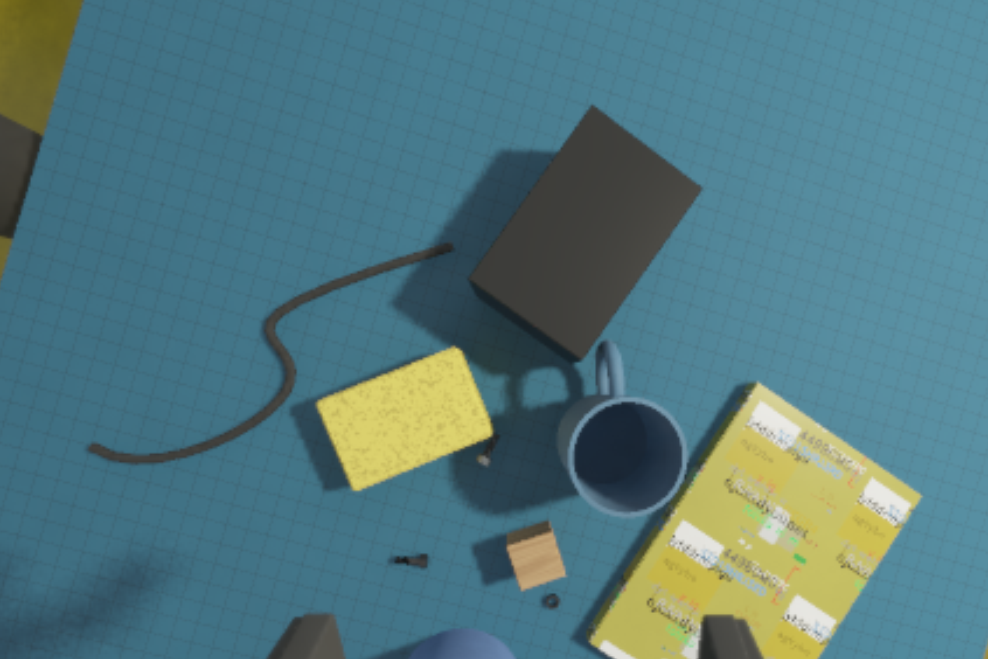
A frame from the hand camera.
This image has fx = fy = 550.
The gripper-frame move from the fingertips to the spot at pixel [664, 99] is 3.2 inches right, 5.1 inches up and 15.0 inches forward.
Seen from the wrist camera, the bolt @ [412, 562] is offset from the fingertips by 4.0 inches left.
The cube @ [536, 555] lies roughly 10.4 inches from the fingertips.
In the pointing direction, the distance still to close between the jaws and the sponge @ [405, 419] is 9.4 inches.
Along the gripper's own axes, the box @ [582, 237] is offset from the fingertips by 0.7 inches right, 1.9 inches up and 10.2 inches forward.
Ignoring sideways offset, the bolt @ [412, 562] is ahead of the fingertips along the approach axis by 8.7 inches.
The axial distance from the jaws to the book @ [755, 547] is 9.4 inches.
